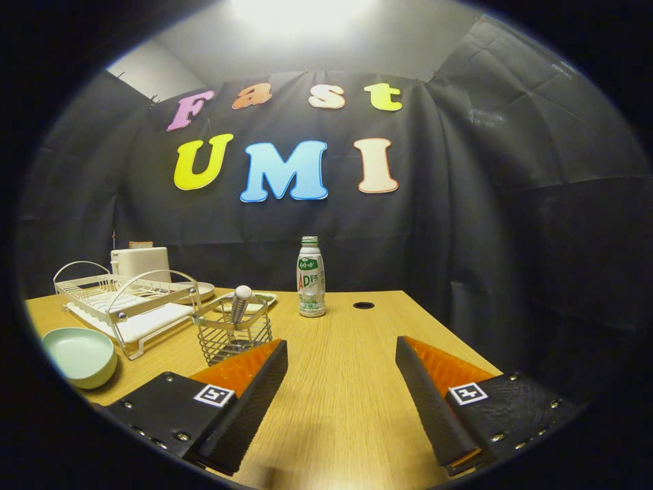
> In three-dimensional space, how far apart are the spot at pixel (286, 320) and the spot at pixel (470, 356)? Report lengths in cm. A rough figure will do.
37
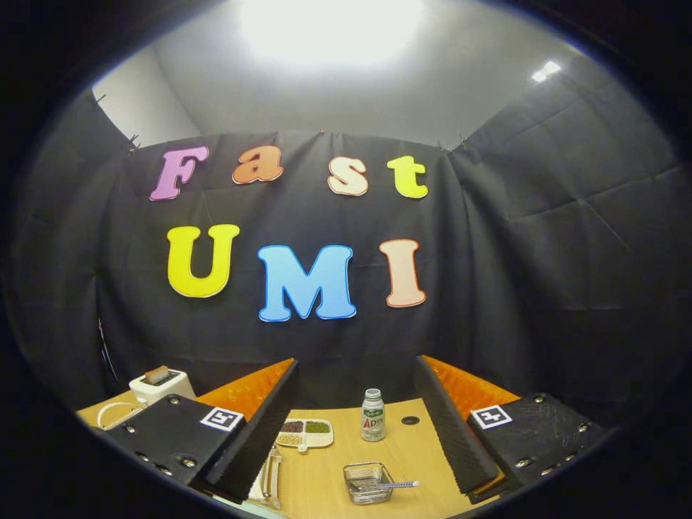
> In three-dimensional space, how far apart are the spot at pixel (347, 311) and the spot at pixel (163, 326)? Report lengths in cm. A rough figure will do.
72
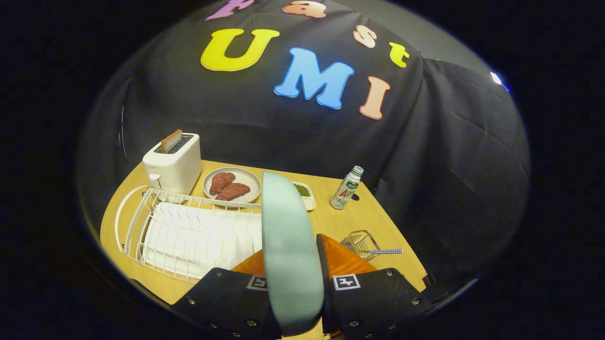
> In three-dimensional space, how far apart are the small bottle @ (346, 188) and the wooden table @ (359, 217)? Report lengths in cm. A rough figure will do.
17
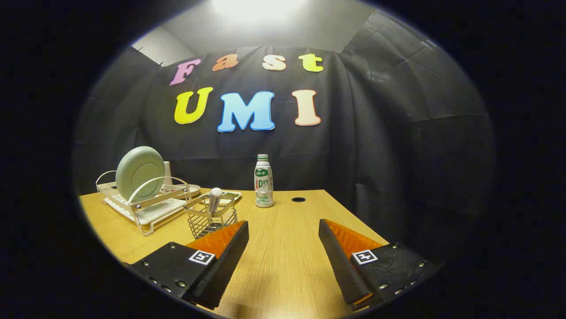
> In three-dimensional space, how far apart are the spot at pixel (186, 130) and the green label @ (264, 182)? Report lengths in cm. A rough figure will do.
72
